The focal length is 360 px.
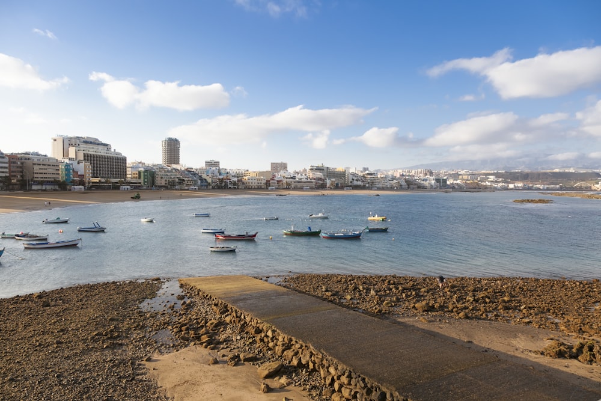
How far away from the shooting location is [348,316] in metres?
12.2

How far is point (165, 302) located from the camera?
622 inches

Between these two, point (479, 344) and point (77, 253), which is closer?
point (479, 344)

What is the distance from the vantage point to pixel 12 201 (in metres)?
68.4

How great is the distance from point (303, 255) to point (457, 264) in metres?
11.3

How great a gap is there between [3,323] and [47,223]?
3879 centimetres

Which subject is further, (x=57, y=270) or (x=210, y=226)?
(x=210, y=226)

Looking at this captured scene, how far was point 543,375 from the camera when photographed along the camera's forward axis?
851 centimetres

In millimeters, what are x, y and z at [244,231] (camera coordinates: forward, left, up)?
(41281, 6440, -3582)

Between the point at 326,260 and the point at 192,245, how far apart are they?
13222mm

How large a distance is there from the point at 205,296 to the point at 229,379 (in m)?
6.87

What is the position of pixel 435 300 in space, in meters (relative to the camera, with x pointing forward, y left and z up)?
(15.95, -5.97, -4.44)

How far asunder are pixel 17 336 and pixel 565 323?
746 inches

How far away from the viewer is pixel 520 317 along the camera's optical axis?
46.6 ft

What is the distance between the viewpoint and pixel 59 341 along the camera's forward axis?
11.2 meters

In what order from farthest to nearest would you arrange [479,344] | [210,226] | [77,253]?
[210,226], [77,253], [479,344]

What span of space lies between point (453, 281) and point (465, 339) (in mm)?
8936

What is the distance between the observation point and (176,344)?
1129 centimetres

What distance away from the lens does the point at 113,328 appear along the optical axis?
12312 millimetres

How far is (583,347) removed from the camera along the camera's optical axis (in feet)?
34.7

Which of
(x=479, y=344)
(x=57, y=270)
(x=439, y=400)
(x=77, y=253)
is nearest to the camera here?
(x=439, y=400)

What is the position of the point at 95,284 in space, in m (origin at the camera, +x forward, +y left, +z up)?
(19.08, 10.87, -4.46)

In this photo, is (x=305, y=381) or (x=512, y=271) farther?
(x=512, y=271)
